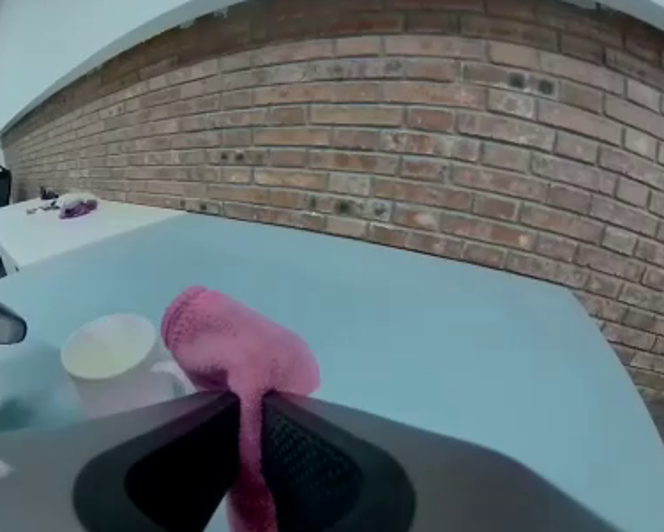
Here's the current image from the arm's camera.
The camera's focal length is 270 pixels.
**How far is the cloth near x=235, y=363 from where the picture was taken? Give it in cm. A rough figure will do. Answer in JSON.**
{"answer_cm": 10}

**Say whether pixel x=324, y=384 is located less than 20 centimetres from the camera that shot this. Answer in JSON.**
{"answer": false}

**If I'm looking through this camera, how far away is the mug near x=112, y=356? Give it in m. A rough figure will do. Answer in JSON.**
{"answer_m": 0.15}

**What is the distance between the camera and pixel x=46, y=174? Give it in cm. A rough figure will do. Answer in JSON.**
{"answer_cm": 118}

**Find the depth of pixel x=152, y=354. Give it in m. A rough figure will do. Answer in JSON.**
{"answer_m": 0.17}

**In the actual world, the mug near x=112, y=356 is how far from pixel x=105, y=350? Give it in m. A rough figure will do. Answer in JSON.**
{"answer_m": 0.01}

